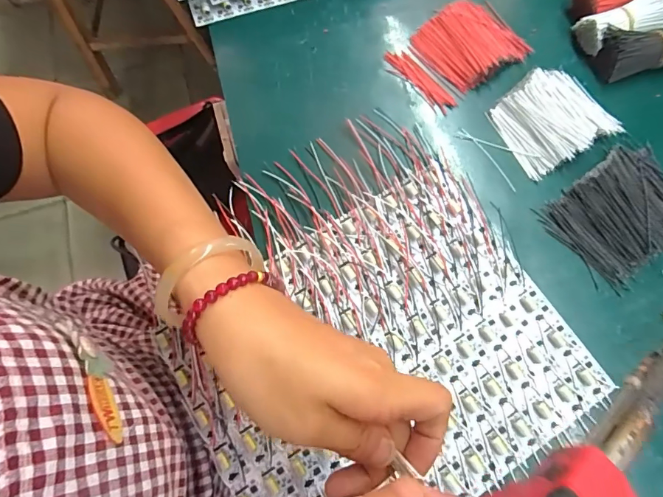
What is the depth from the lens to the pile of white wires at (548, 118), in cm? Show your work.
Edges: (508, 150), (589, 93)
Real span parallel to the image plane ≈ 9.6 cm
Span in pixels = √((589 − 508)² + (150 − 93)²) = 99 px
Focal length ≈ 410 px
Distance = focal length × real span ÷ span in pixels = 410 × 9.6 ÷ 99 = 39.8 cm
